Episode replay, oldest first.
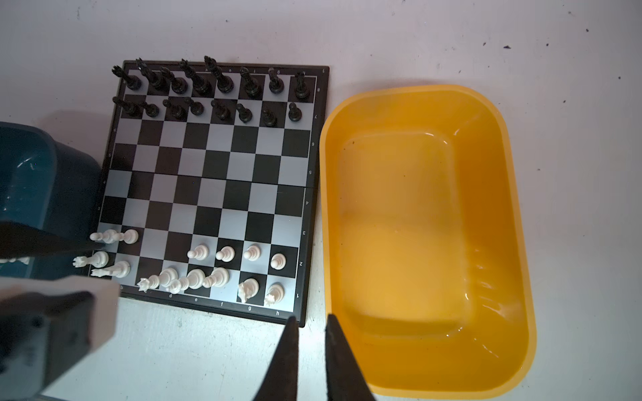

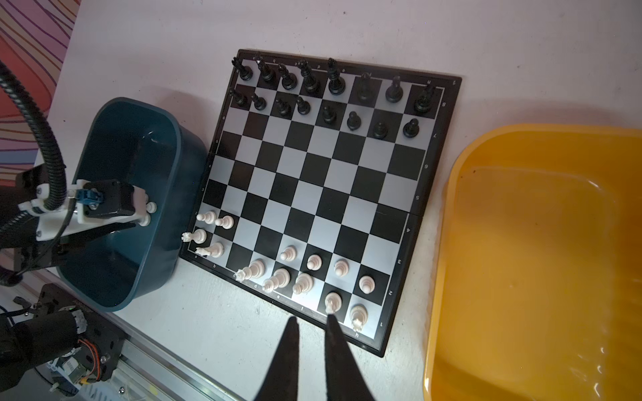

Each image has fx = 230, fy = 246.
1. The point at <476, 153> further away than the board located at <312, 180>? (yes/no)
No
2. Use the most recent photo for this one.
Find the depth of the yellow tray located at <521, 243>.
8.6in
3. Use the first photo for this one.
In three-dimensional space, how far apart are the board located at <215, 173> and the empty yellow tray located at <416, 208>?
9.4in
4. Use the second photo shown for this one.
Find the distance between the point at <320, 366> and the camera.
10.3in
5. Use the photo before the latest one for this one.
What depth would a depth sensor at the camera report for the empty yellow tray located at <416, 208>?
10.1in
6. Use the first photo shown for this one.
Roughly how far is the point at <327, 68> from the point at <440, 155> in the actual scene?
6.5in
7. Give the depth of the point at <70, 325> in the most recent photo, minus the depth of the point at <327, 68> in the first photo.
2.9in
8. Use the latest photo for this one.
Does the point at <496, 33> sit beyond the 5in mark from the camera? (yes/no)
Yes
